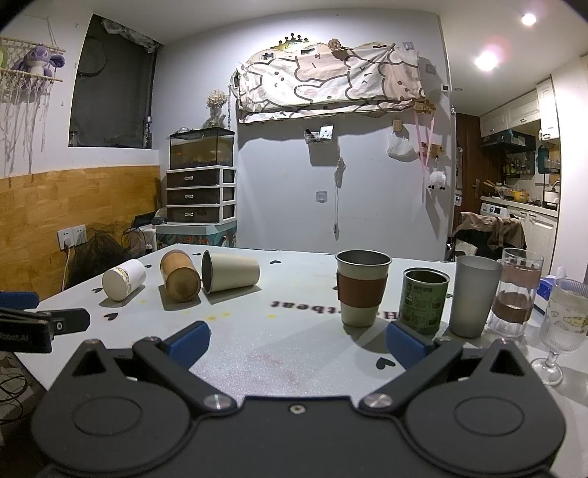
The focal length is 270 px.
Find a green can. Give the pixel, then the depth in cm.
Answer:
[425,300], 35.2 cm

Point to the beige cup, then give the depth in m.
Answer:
(230, 272), 0.496 m

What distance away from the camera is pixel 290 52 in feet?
3.79

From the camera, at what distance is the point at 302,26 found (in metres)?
1.10

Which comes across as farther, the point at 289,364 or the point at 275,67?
the point at 275,67

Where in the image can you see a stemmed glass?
(560, 327)

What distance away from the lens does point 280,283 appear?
565 millimetres

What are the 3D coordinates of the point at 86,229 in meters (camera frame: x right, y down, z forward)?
(-1.014, -0.123, 1.002)

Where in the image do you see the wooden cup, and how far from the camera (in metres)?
[180,277], 0.450 metres

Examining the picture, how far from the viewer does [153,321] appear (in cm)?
38.9

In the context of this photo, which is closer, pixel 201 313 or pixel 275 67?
pixel 201 313

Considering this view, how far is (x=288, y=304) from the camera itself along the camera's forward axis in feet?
1.55

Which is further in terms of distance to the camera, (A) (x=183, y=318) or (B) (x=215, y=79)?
(B) (x=215, y=79)

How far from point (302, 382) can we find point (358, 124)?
4.052ft

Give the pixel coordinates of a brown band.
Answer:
[512,310]

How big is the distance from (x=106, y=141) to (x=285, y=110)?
3.274 ft

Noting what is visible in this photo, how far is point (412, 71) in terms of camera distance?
3.305 feet

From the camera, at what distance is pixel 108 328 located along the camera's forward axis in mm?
350

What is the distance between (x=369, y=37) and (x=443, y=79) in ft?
1.43

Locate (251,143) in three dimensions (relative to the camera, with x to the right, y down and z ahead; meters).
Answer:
(-0.257, -0.591, 1.346)

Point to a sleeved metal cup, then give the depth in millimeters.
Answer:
(363, 292), 372 millimeters

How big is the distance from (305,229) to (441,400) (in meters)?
1.36

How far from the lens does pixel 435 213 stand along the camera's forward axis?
1.22 metres
